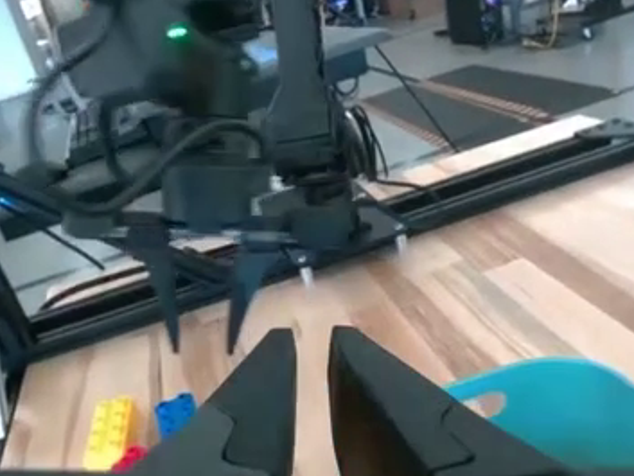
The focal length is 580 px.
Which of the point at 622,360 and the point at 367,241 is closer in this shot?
the point at 622,360

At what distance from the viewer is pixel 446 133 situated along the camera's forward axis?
10.665 feet

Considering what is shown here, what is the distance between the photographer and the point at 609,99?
10.456 ft

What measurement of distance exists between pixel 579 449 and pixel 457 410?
298 mm

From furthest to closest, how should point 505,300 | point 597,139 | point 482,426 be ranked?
point 597,139
point 505,300
point 482,426

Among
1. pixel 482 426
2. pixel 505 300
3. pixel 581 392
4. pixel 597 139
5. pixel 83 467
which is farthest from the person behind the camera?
pixel 597 139

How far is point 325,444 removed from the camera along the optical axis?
15.90 inches

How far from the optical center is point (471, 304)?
20.29 inches

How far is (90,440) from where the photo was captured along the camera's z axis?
1.364 feet

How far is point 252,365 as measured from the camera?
8.7cm

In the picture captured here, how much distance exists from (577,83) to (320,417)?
3.58 m

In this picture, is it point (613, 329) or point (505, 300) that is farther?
point (505, 300)

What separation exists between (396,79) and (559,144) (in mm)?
3925

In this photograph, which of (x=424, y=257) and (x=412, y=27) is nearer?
(x=424, y=257)

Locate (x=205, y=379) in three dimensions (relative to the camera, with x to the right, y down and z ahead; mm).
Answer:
(-97, 123, 495)

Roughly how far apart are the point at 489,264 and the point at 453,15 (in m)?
4.83

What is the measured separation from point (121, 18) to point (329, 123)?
24.3cm

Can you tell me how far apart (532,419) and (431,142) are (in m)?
2.97

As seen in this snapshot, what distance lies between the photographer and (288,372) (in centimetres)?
8.5

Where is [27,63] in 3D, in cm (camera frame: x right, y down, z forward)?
(-227.2, -137.2, 438.2)

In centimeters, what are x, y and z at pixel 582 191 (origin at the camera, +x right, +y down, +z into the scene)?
(28.2, -4.9, 65.5)

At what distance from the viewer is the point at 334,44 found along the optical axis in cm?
105.9

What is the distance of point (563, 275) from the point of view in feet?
1.72
